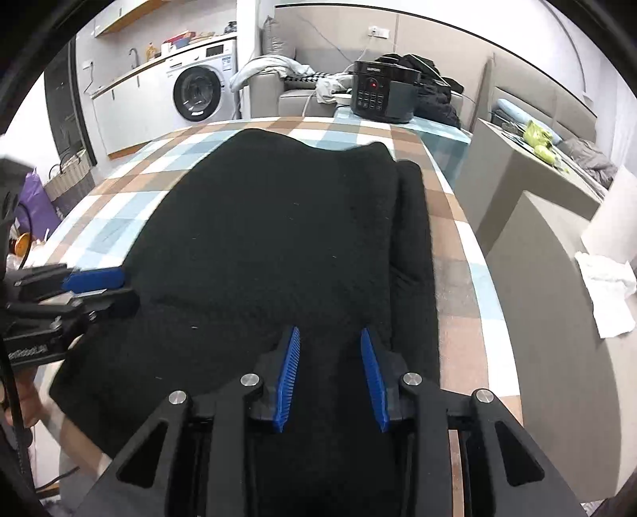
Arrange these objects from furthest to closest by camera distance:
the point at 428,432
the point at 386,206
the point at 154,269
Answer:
the point at 386,206 → the point at 154,269 → the point at 428,432

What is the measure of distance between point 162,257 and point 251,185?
102 mm

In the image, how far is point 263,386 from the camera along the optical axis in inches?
2.80

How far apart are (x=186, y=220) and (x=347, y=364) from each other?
0.166 meters

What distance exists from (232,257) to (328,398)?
0.109 meters

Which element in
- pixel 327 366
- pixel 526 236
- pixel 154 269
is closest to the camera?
pixel 327 366

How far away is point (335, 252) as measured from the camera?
0.532 feet

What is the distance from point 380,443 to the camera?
0.298 ft

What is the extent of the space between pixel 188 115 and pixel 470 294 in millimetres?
2298

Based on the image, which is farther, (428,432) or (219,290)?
(219,290)

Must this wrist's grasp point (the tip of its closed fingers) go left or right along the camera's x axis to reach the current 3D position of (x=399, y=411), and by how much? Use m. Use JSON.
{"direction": "right", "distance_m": 0.021}

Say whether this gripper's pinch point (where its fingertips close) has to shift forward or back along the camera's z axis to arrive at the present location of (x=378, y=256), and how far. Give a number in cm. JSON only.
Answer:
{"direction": "forward", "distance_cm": 2.8}

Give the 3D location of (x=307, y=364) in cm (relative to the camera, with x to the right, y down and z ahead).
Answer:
(-1.1, 4.6, 11.8)

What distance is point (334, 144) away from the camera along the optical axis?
0.355m

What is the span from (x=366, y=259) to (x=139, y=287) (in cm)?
16.5

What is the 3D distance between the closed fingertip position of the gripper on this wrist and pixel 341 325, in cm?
1.0

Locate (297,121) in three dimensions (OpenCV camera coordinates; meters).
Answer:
(-0.068, -0.339, 0.460)

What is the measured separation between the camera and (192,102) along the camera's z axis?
1.467m

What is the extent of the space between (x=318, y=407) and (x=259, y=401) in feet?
0.159

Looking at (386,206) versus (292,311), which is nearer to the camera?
(292,311)

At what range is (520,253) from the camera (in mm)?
255

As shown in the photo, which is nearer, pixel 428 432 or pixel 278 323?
pixel 428 432

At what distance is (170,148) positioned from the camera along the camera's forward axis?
15.02 inches

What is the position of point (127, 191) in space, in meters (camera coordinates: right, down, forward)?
(-0.315, -0.129, 0.268)

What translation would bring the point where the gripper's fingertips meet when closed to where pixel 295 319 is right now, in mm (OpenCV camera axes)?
(-19, -11, 5)

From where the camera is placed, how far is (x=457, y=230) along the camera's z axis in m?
0.220

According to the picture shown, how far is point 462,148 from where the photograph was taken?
80.4 centimetres
